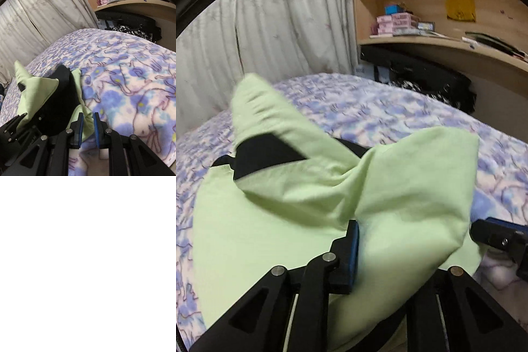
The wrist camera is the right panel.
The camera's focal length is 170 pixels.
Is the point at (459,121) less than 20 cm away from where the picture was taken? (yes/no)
No.
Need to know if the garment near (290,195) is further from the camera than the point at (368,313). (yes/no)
Yes.
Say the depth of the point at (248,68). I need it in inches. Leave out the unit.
33.9
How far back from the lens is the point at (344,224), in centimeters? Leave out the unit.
13.3
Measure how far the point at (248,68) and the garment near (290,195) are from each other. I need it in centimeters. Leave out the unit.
131.0
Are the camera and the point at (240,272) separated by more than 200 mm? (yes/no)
No.
